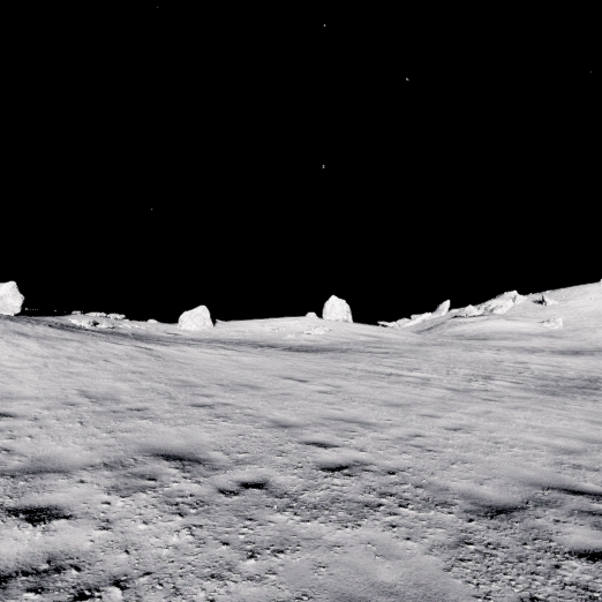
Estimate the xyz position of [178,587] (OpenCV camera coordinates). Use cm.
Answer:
(-97, 229, 302)

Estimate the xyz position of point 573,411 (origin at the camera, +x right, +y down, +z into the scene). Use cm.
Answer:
(877, 357, 1151)

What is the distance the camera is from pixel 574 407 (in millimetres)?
12029

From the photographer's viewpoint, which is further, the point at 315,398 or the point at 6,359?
the point at 6,359

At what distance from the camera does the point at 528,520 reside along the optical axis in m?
4.41

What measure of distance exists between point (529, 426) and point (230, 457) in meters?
7.82

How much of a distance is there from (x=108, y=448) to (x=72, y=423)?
151 cm

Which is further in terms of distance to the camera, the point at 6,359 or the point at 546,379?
the point at 546,379

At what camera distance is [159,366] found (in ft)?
44.0

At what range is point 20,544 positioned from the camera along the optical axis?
3.46 metres

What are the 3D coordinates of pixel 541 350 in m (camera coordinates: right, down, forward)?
(25.60, 5.33, 38.13)

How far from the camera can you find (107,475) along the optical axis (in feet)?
16.2

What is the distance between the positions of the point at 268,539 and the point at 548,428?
8604 millimetres

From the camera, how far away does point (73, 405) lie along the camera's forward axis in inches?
314

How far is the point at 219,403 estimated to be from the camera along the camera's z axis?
30.0ft

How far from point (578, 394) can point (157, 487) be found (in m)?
16.2

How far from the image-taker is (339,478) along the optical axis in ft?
17.6

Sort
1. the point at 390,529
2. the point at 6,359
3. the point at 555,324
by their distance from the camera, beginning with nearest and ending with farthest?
the point at 390,529
the point at 6,359
the point at 555,324

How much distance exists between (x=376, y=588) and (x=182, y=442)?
4151mm

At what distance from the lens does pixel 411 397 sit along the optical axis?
463 inches

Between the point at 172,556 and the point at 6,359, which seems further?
the point at 6,359

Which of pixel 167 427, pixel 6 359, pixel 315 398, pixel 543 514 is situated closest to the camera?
pixel 543 514

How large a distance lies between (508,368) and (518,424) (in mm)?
13140
